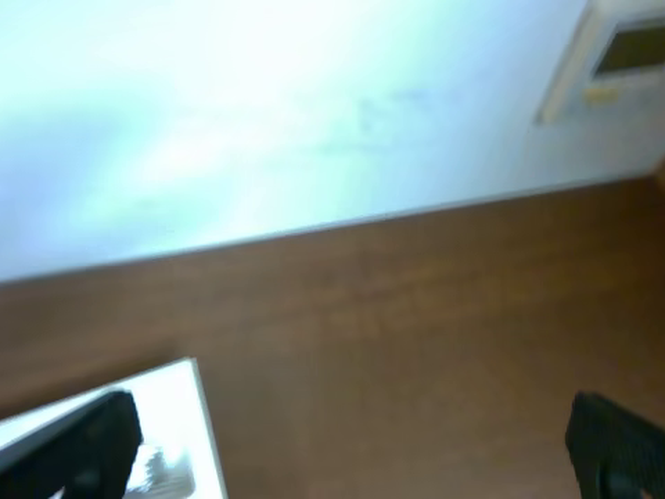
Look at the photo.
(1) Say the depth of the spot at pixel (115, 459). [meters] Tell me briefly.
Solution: Looks like 0.088 m.
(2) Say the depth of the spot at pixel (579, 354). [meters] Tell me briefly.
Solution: Looks like 0.473 m.
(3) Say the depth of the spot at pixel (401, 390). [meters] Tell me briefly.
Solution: Looks like 0.457 m.
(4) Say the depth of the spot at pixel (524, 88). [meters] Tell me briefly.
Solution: Looks like 0.437 m.
